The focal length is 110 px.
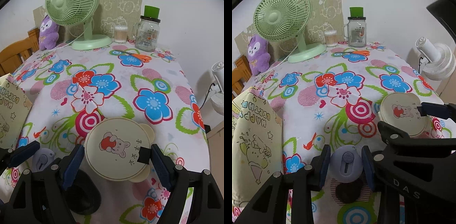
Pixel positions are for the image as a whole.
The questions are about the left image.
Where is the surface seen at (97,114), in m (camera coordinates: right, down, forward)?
(-0.025, 0.004, 0.177)

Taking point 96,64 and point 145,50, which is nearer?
point 96,64

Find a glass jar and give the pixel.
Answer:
(147,34)

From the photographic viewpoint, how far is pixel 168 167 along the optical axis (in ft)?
0.218

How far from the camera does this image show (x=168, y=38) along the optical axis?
36.4cm

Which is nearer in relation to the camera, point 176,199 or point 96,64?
point 176,199

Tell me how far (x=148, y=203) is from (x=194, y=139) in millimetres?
138

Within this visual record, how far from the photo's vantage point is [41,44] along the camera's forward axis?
1.212 feet

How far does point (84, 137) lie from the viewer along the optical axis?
0.154m

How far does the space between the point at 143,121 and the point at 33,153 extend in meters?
0.176

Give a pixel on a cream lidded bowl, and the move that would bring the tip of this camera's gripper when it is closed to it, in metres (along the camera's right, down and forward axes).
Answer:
(117, 150), offset (-0.001, -0.004, -0.021)

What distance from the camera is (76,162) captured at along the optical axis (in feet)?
0.293

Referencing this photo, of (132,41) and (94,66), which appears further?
(132,41)

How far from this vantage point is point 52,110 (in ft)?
0.600

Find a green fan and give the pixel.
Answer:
(83,20)

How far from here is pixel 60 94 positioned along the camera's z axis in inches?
8.07

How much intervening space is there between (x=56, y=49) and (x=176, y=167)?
0.551 meters

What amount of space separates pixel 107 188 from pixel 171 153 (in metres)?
0.107

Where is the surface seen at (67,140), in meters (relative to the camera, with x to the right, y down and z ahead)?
(-0.069, 0.043, 0.151)

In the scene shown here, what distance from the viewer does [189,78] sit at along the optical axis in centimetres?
50.4
